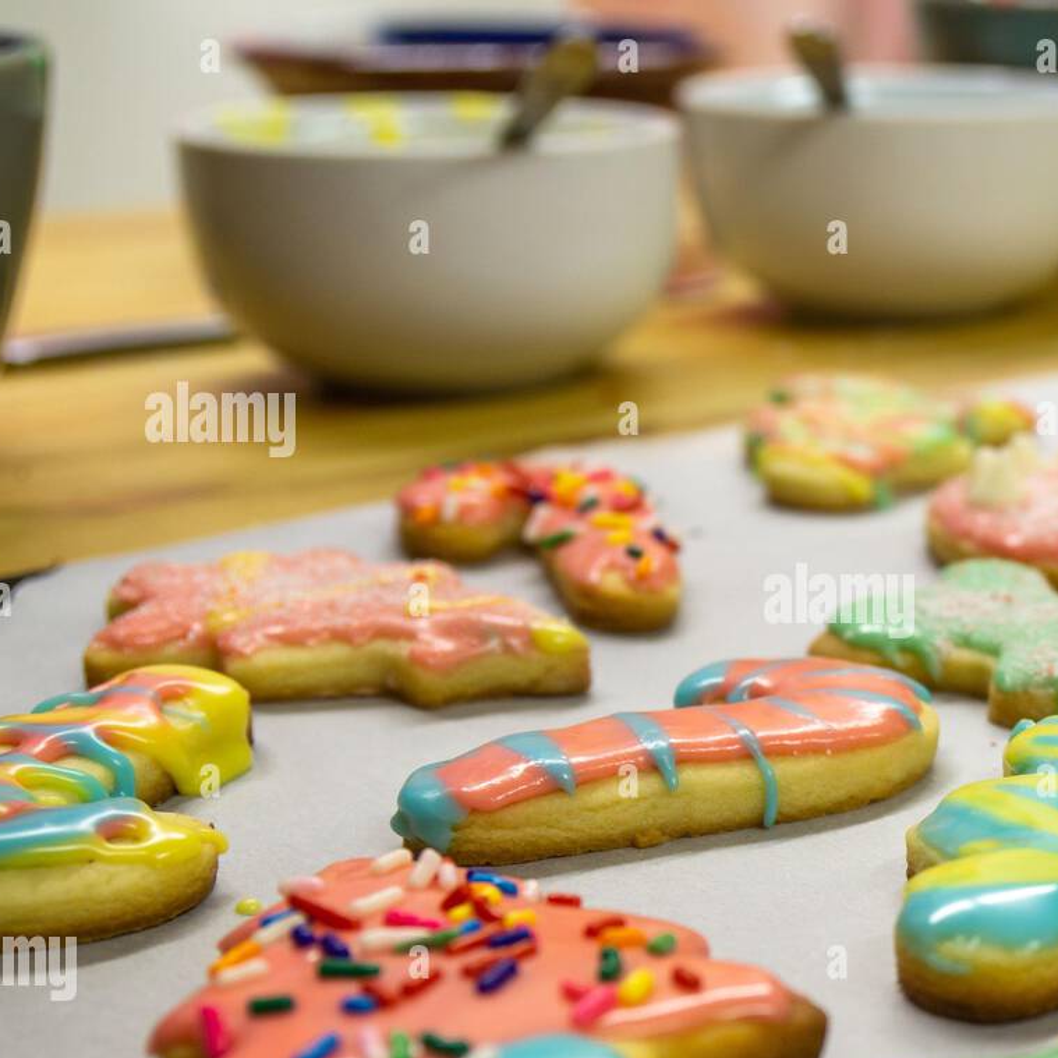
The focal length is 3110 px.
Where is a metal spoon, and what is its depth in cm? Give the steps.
Location: (549, 85)
Edges: (501, 149), (590, 36)
Size in the image = √((590 - 501)² + (149 - 36)²) = 144 px
Actual size ≈ 3.8 cm
Distance from the camera = focal length × actual size / size in the image = 3110 × 3.8 / 144 = 82.1 cm
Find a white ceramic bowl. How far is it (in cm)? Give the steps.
Location: (477, 215)
Edges: (191, 222), (673, 243)
Size in the image = √((673 - 191)² + (243 - 222)²) = 482 px
Actual size ≈ 12.8 cm
Distance from the camera = focal length × actual size / size in the image = 3110 × 12.8 / 482 = 82.6 cm
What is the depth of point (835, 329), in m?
0.967
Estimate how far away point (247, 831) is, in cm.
58.1
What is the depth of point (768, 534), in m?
0.749
